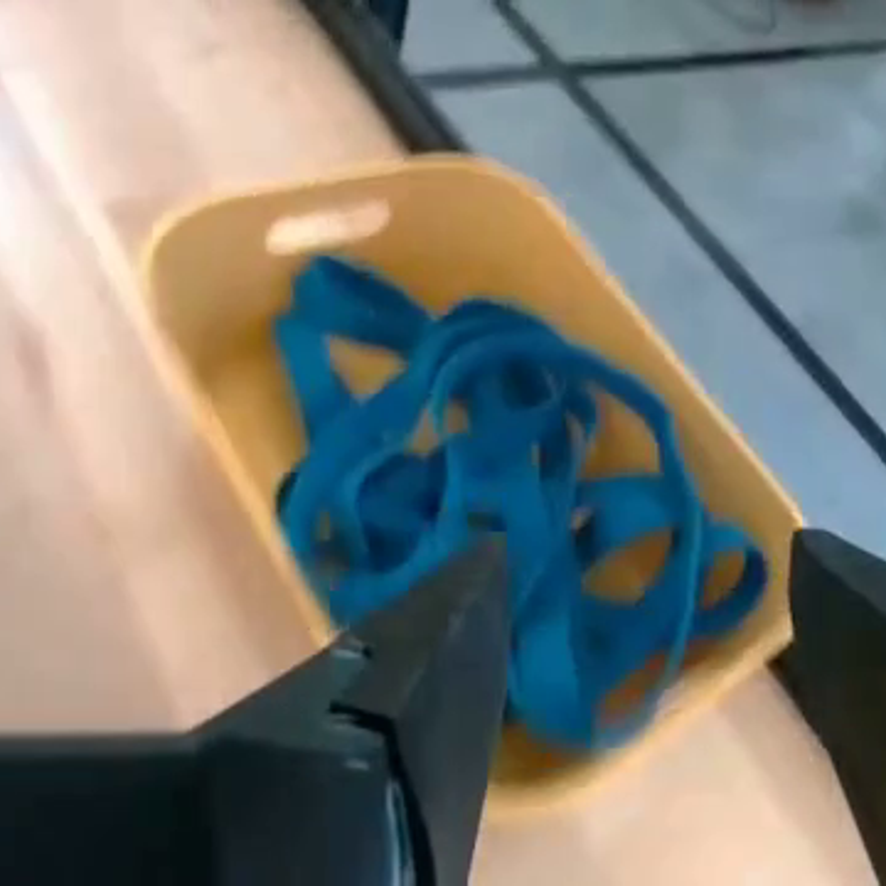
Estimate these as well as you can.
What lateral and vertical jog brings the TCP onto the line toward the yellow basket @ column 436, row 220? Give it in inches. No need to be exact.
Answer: To face the yellow basket head-on, the hand should translate 2 inches to the left and 1 inch up.
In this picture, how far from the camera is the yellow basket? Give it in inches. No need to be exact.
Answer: Relative to the camera, the yellow basket sits at a depth of 12 inches.
